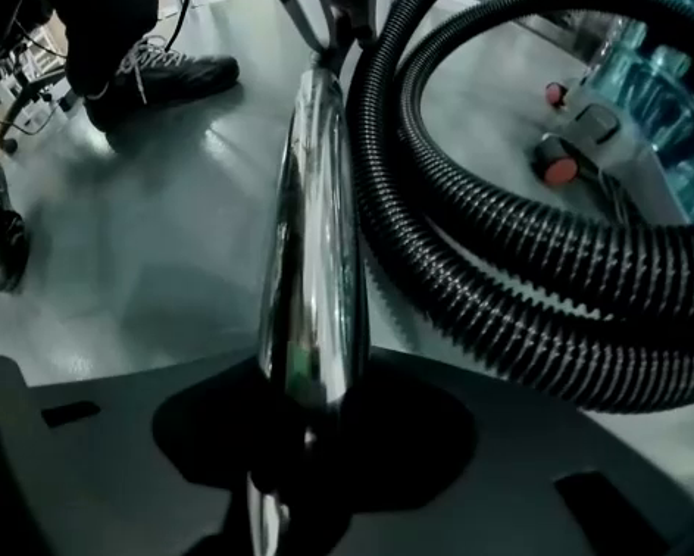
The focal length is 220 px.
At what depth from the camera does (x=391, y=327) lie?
0.161 metres

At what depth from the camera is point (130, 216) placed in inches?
6.59

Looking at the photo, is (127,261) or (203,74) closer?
(127,261)

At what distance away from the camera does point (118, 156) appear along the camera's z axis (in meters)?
0.184

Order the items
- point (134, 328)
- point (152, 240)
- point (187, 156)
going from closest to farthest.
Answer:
point (134, 328) → point (152, 240) → point (187, 156)

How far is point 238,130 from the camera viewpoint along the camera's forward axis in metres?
0.207

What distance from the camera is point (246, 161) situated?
195 mm

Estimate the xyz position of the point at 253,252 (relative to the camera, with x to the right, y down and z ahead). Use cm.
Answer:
(-7.4, -1.9, 16.7)

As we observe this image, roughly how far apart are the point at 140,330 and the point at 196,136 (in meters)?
0.233

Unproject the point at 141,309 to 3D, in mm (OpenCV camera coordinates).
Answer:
(-169, 34, 143)

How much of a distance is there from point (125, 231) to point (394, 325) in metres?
0.274

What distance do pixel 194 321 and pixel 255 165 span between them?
0.159 metres

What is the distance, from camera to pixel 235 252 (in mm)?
165

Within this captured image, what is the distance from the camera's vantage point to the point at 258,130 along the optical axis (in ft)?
0.685

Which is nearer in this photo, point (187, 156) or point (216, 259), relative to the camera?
point (216, 259)

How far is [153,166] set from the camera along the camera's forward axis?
18.7cm

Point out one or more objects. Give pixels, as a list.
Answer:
- chrome tube [316, 237]

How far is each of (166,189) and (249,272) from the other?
0.149 m
